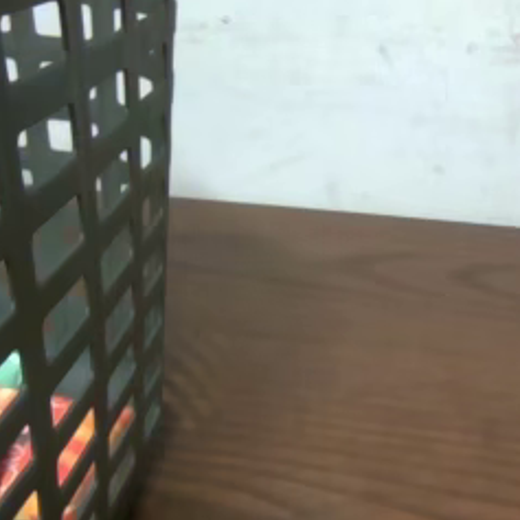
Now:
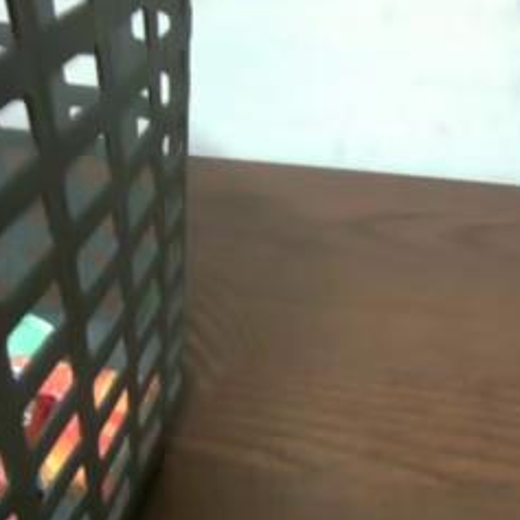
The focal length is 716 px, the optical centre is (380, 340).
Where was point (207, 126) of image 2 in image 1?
[195, 166]
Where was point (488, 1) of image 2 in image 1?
[483, 41]
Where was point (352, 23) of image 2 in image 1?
[347, 63]
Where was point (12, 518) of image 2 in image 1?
out of view
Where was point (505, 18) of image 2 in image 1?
[501, 58]
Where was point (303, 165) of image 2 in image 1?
[297, 207]
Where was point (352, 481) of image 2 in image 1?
out of view
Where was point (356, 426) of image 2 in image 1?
[351, 466]
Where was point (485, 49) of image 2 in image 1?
[482, 89]
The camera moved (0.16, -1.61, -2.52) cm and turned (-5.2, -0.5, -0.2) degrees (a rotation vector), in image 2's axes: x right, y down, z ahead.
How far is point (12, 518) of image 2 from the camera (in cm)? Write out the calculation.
Match in image 1: out of view, so can't triangulate
Depth by eye ≈ 17.9 cm
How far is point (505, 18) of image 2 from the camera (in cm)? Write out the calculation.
Match in image 1: (501, 58)
Lens distortion: small
Without the rotation = (501, 58) rotated by (5.2, 0.5, 0.2) degrees = (514, -20)
Parallax in y = -20 − 18 = -38 px
Pixels from centre = -20 − 340 = -360 px
Depth = (focal length × move down − pixels from centre × move ahead) ÷ parallax = (716 × (-1.61) − (-360) × (-2.52)) ÷ (-38) = (-1152.76 − 907.2) ÷ (-38) = -2059.96 ÷ (-38) = 54.2 cm
